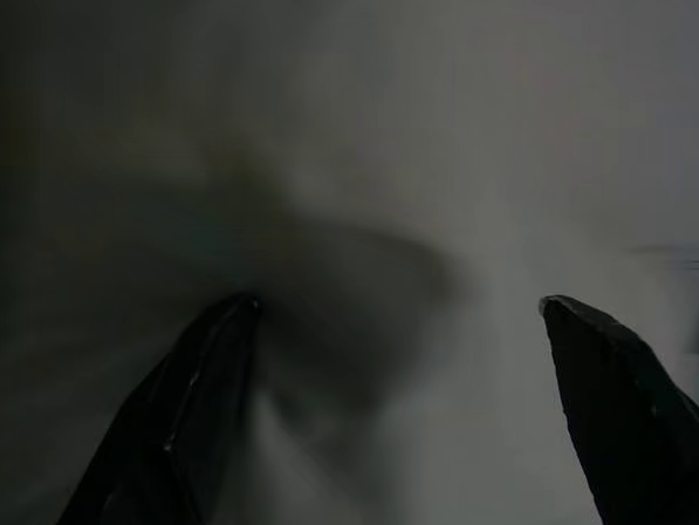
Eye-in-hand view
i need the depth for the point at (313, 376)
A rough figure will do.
10 centimeters.
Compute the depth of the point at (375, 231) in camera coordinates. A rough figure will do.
10 centimeters.
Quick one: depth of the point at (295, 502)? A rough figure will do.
10 centimeters.
